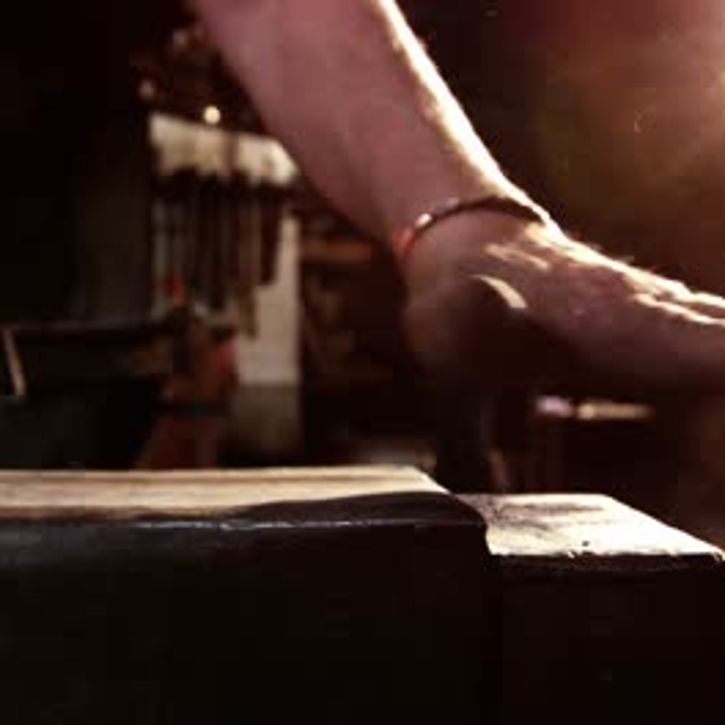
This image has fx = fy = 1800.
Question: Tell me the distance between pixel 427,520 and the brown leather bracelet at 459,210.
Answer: roughly 0.217 m

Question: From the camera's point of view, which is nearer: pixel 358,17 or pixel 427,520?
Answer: Pixel 427,520 is the nearer one.

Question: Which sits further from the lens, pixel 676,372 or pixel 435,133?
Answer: Probably pixel 435,133.

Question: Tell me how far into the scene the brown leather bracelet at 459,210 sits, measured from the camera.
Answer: I'd say 0.777 m.

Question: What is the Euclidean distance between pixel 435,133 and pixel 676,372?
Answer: I get 0.184 m.

